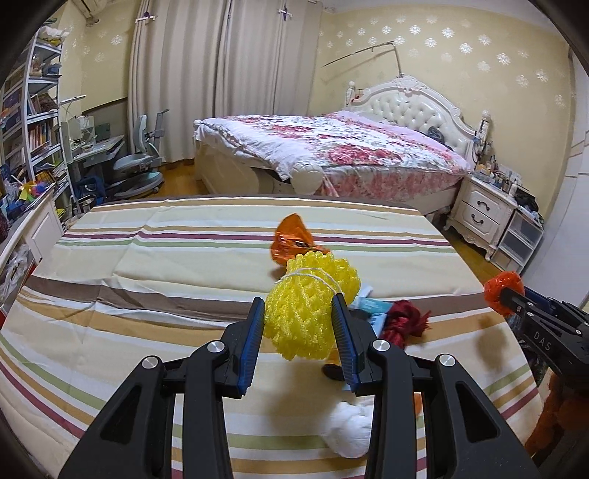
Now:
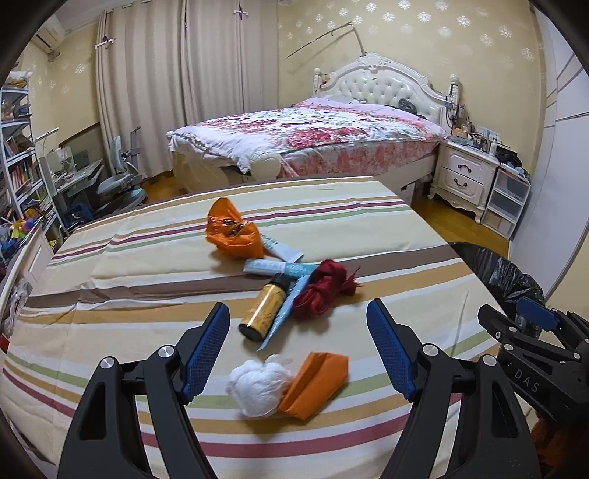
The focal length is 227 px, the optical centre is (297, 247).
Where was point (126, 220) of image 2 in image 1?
[157, 210]
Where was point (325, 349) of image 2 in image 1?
hidden
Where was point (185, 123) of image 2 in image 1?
[213, 114]
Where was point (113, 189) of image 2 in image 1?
[130, 168]
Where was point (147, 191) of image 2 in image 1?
[164, 176]
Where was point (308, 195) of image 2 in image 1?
[364, 221]
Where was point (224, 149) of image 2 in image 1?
[261, 150]
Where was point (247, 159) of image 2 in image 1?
[288, 166]
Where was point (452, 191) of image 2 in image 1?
[468, 226]
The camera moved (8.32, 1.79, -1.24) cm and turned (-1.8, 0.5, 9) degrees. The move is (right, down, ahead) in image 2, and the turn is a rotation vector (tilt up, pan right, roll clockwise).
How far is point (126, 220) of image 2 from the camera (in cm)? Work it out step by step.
In image 1: (157, 210)
Lens distortion: too large to triangulate
Depth by eye ≈ 36.7 cm
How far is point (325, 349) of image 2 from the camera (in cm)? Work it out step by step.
In image 1: hidden, so can't triangulate
Depth by eye ≈ 17.4 cm
